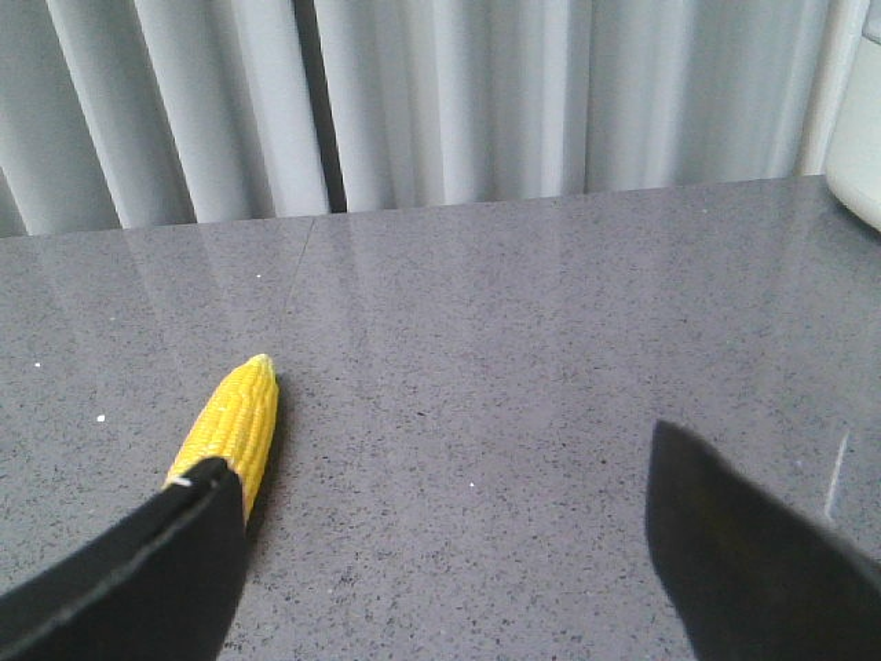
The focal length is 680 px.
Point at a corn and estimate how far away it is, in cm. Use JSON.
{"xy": [234, 427], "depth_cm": 40.4}
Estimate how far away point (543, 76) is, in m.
0.704
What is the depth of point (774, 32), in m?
0.695
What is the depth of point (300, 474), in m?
0.429
